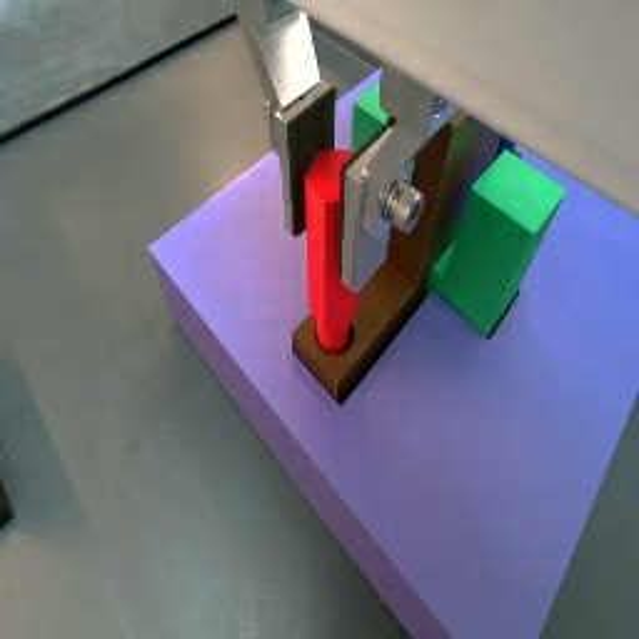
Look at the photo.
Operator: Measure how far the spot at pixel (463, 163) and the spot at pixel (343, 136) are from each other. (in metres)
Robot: 0.13m.
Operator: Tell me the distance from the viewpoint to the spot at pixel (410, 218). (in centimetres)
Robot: 12cm.
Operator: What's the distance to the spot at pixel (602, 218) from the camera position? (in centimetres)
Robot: 24cm.
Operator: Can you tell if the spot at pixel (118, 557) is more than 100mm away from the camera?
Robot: Yes.
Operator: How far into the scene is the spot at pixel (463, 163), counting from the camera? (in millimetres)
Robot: 166mm.
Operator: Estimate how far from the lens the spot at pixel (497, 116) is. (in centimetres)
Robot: 7cm.
